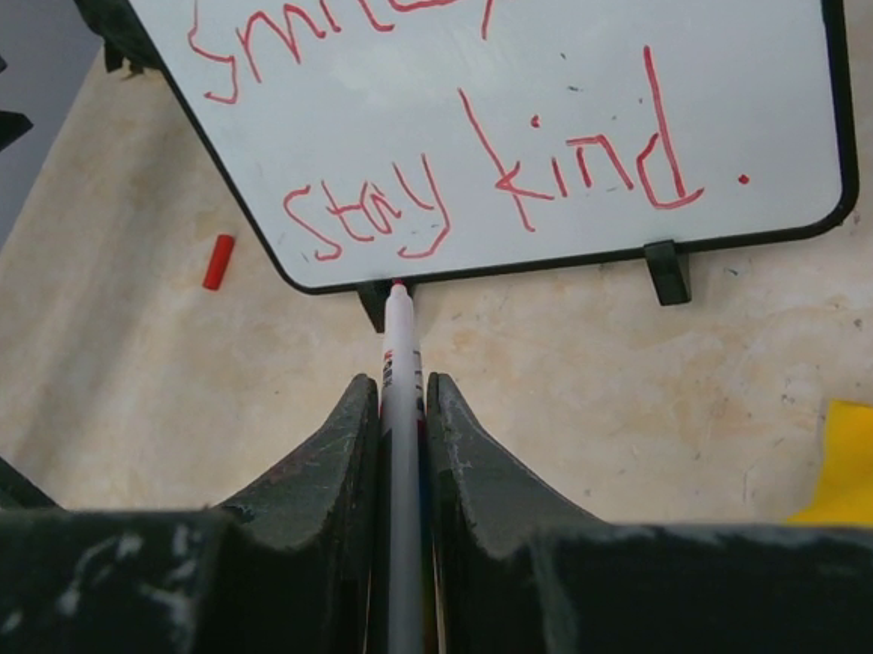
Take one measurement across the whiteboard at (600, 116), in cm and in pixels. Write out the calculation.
True span ≈ 30.8 cm
Opposite edges: (187, 116), (851, 116)
Apparent span = 851 - 187 = 664 px
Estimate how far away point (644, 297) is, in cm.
31.1
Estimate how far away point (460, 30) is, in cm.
26.1
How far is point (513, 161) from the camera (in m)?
0.286
